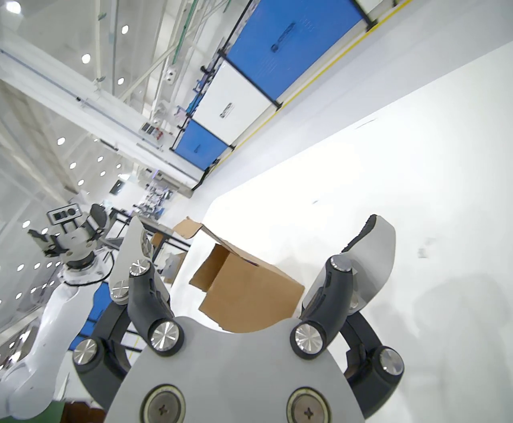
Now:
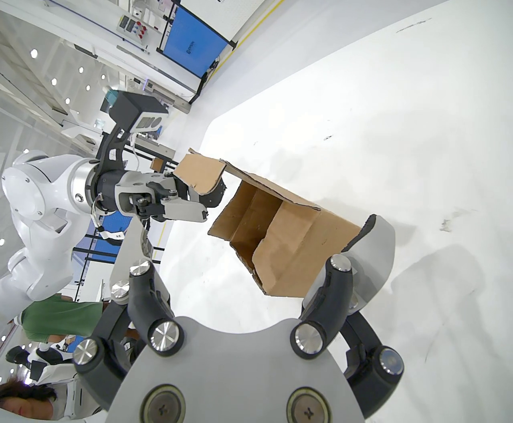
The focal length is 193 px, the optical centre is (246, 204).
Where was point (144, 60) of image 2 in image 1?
[158, 155]
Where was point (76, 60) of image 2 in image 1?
[98, 150]
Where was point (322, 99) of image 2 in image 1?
[307, 176]
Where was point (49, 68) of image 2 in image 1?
[72, 154]
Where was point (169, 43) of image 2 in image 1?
[180, 145]
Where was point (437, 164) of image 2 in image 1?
[402, 209]
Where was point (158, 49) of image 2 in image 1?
[170, 148]
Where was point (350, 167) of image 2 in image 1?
[336, 222]
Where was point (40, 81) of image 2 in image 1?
[60, 163]
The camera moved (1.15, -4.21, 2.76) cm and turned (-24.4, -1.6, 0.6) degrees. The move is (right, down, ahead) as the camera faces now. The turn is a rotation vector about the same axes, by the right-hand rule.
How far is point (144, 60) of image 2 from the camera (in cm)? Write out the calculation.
Same point in image 1: (158, 155)
Lens distortion: too large to triangulate
Depth by eye ~ 330.7 cm
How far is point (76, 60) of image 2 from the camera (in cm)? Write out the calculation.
Same point in image 1: (98, 150)
Lens distortion: too large to triangulate
Depth by eye ~ 361.7 cm
